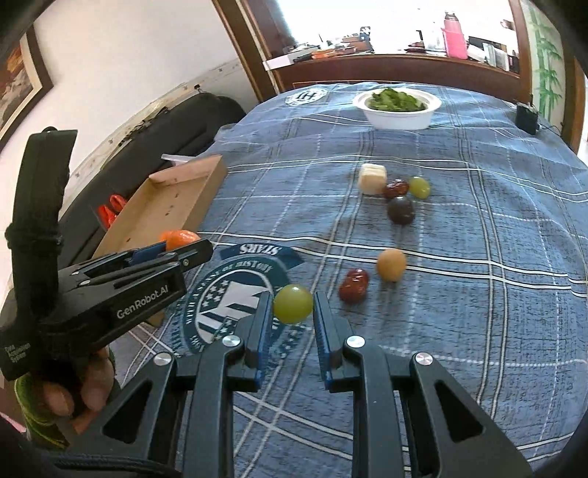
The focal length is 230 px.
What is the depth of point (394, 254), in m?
0.161
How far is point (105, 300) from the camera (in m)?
0.067
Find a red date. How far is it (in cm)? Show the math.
Pixel: (354, 285)
Opposite edges: (338, 291), (366, 291)
Apparent span = 366 - 338 = 28 px
True span ≈ 2.1 cm
Depth = focal length × true span / apparent span = 230 × 2.1 / 28 = 17.2 cm
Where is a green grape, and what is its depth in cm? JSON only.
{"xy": [292, 302], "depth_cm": 11.4}
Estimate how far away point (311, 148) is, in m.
0.339
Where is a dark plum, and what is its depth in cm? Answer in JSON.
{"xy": [400, 209], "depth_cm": 19.0}
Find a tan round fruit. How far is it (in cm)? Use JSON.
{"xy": [390, 263], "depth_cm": 16.0}
